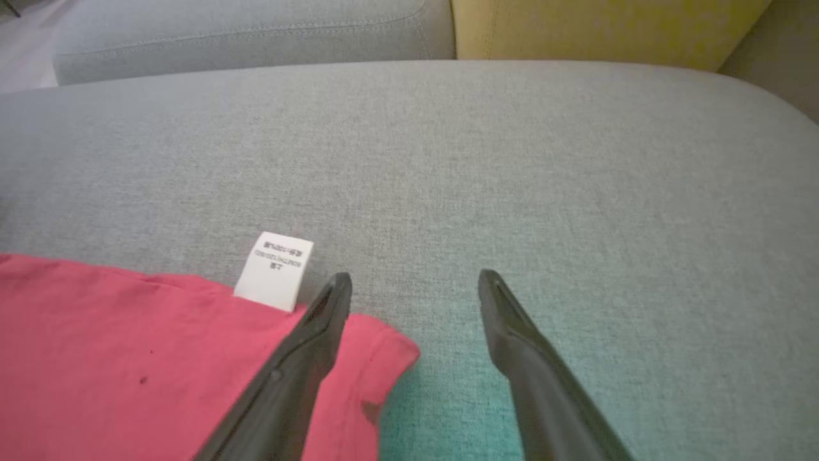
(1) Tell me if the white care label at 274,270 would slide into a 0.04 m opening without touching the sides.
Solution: Yes.
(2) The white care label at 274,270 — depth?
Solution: About 5 in.
